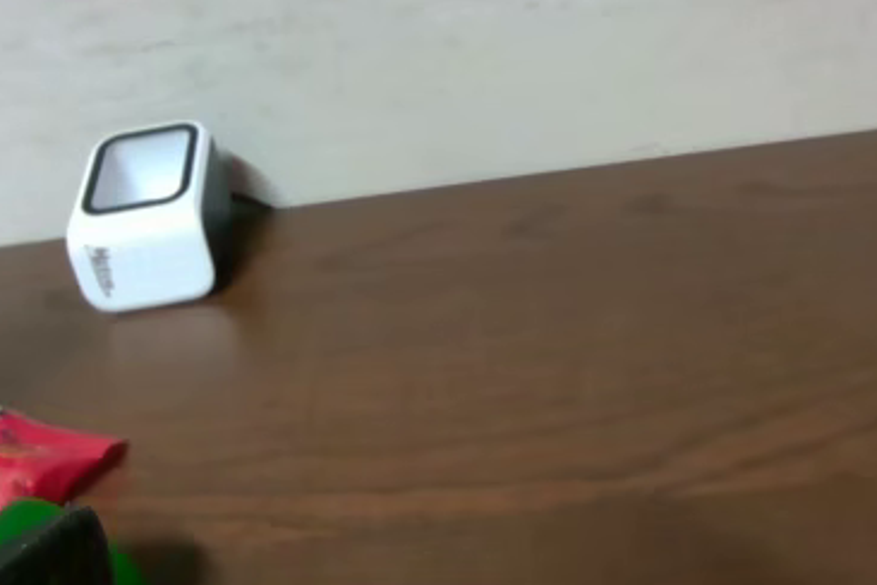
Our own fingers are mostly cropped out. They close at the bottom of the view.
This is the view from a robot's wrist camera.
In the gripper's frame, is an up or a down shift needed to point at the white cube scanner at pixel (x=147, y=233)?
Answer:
Down.
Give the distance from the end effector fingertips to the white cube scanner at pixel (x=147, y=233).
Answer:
44.8 cm.
